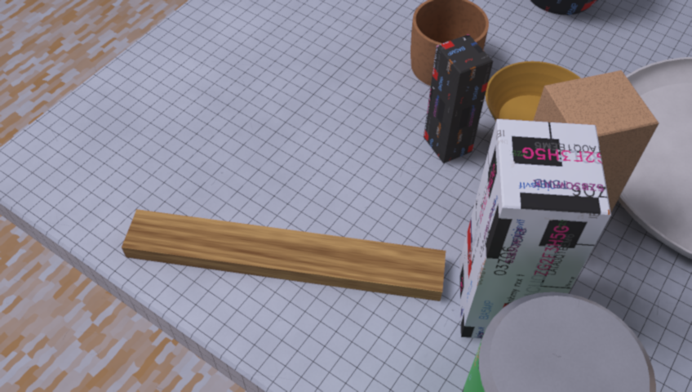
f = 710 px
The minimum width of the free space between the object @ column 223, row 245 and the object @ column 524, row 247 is 1.0 cm.
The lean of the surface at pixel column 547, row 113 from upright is 0°.
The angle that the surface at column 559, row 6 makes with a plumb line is 24°.
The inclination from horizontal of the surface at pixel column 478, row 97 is 90°.
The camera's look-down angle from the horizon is 54°.
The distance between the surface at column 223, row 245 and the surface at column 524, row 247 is 19.5 cm.
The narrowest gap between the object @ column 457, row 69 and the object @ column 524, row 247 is 7.9 cm.
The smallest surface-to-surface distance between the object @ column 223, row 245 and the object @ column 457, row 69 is 7.9 cm.
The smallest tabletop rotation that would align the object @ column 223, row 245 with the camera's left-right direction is 9°.
